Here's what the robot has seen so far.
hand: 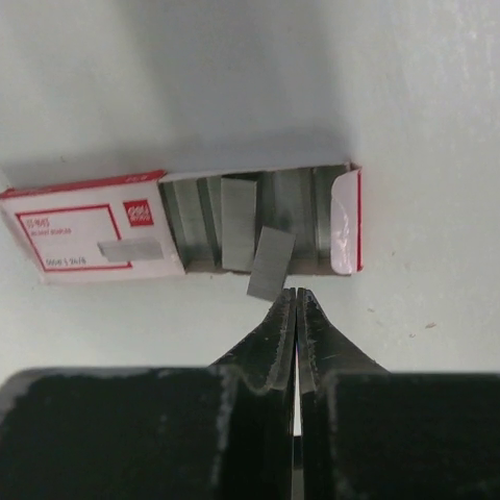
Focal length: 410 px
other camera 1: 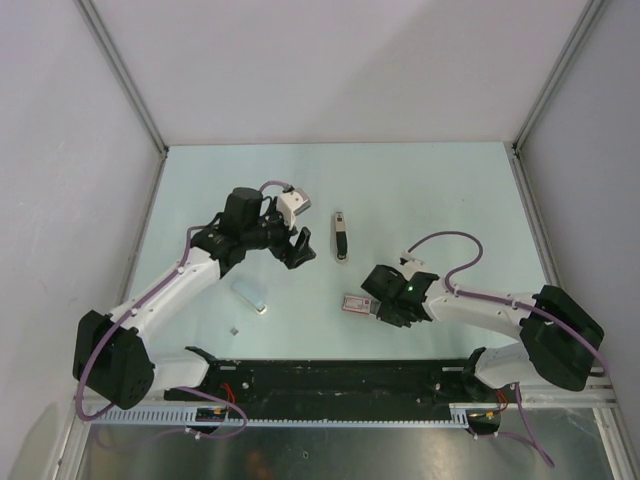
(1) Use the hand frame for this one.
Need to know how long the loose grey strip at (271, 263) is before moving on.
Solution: 27 mm
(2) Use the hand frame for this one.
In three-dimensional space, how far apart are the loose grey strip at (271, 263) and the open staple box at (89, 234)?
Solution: 71 mm
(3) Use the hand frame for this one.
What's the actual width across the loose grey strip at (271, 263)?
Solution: 13 mm
